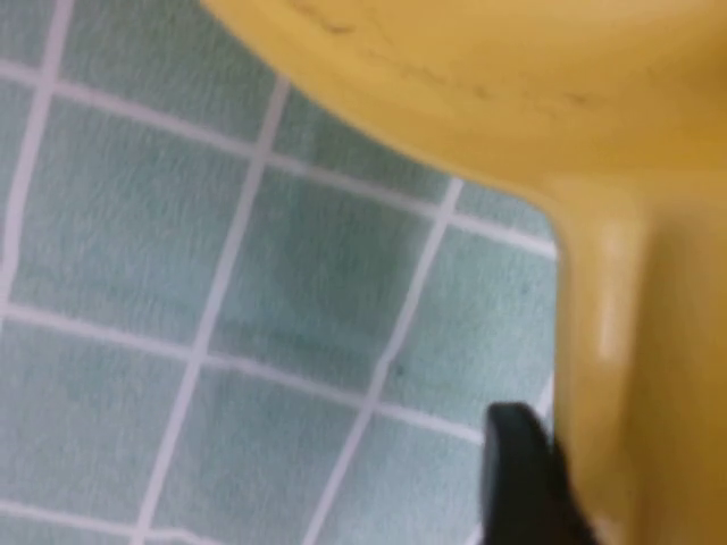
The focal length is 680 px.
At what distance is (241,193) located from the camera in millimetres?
139

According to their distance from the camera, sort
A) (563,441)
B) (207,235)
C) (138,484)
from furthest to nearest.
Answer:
(138,484) > (207,235) > (563,441)

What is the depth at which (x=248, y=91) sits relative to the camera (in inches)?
5.21

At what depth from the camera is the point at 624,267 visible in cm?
9.5

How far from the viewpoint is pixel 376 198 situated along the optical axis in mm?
142

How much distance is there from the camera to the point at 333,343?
0.153 metres

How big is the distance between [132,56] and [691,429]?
0.367 feet

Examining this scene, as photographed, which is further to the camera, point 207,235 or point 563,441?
point 207,235

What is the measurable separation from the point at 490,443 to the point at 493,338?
5.5 cm

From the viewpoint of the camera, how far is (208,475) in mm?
163

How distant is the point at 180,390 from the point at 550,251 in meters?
0.088

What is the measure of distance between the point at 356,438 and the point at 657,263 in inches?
3.52

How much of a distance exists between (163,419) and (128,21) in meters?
0.084

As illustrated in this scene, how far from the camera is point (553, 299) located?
6.11 inches

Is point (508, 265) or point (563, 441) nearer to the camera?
point (563, 441)

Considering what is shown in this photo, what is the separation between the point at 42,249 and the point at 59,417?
3.9cm

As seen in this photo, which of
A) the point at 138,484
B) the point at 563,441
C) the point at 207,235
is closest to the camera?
the point at 563,441

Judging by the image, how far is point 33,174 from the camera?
13.4 cm

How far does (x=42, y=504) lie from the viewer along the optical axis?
0.161 meters

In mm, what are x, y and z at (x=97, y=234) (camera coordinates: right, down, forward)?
(-53, -10, 139)

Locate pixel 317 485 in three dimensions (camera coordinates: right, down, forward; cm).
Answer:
(-1.0, 4.9, 16.7)

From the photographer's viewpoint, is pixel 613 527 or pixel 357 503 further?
pixel 357 503

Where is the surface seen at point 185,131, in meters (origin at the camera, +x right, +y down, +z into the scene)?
(-0.034, -0.029, 0.134)
